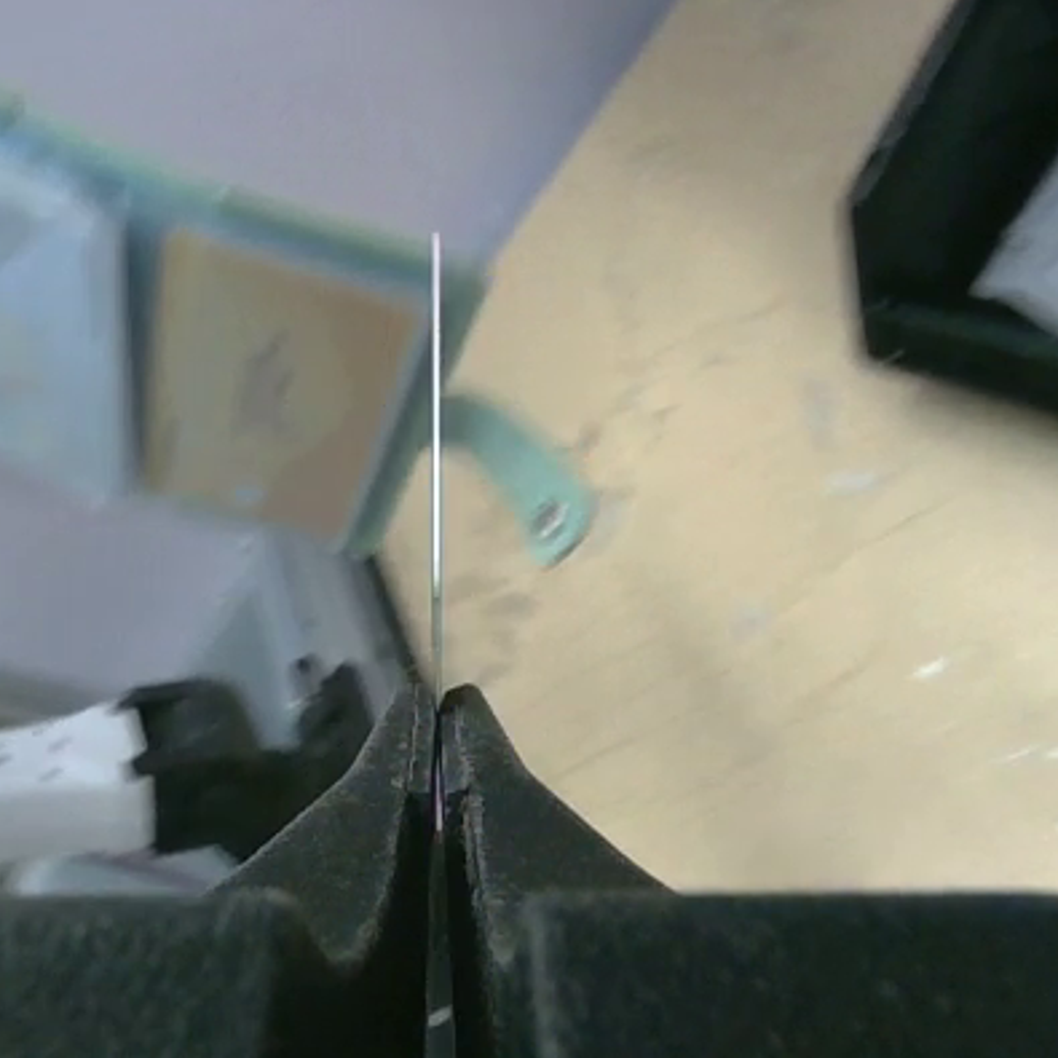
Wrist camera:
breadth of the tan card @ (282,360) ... 6 cm
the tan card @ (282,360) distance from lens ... 23 cm
